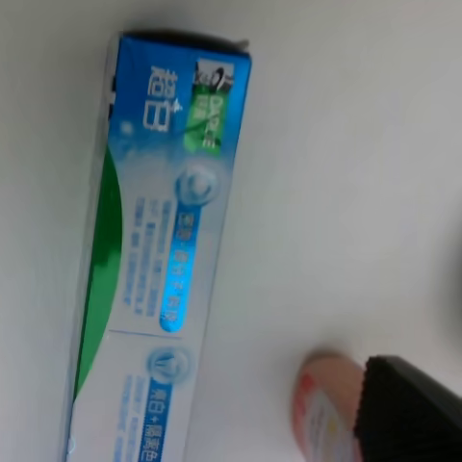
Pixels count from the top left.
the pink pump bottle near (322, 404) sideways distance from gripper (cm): right by 6.6
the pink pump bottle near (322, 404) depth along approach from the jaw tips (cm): 9.9
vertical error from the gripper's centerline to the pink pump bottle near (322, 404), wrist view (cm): down by 8.8
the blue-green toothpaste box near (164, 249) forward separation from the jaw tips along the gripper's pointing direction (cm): 9.0
